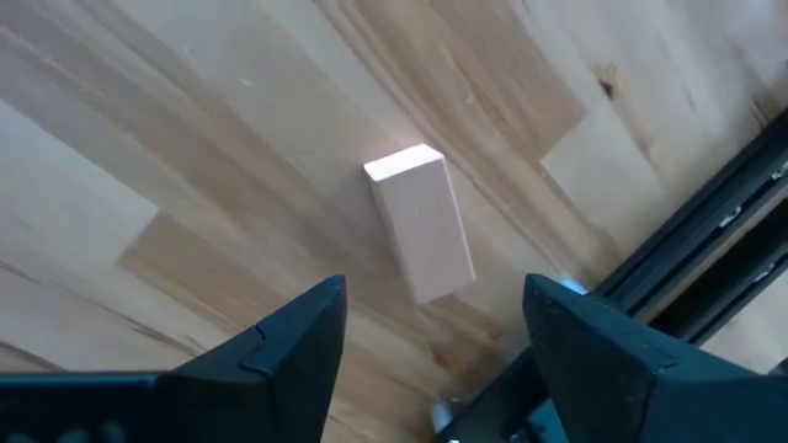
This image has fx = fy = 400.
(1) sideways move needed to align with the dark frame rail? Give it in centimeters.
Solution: right: 14.8 centimetres
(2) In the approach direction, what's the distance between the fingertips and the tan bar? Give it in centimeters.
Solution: 8.0 centimetres
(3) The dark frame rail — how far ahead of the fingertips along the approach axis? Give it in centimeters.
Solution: 9.8 centimetres
